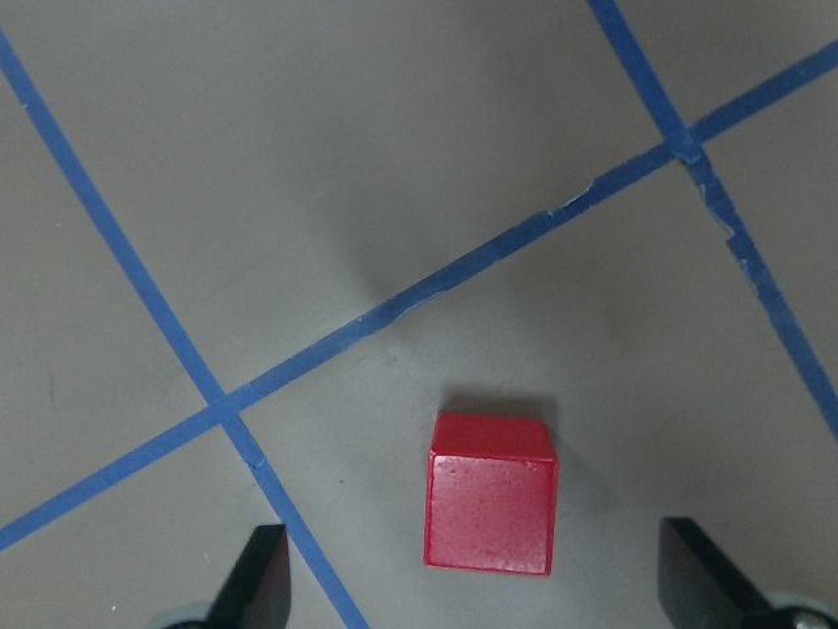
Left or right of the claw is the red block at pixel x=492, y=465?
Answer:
Right.
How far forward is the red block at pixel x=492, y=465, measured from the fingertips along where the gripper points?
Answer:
5.4cm.
